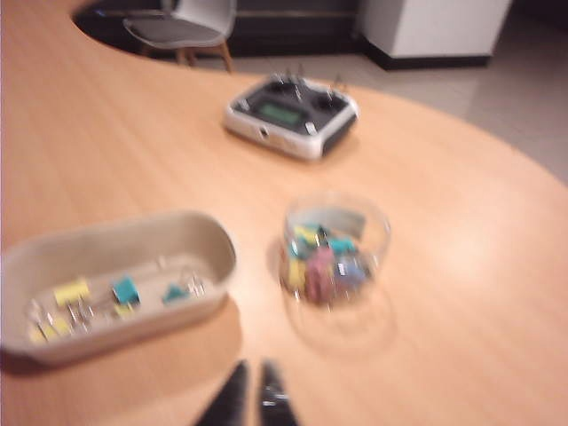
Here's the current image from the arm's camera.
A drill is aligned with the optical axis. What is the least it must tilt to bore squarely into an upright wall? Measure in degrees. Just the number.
38

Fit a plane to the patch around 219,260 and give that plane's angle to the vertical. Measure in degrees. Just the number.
16

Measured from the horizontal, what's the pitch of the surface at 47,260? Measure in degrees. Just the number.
73

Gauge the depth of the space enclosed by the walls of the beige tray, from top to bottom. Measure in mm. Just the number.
47

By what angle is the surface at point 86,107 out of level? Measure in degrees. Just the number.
0

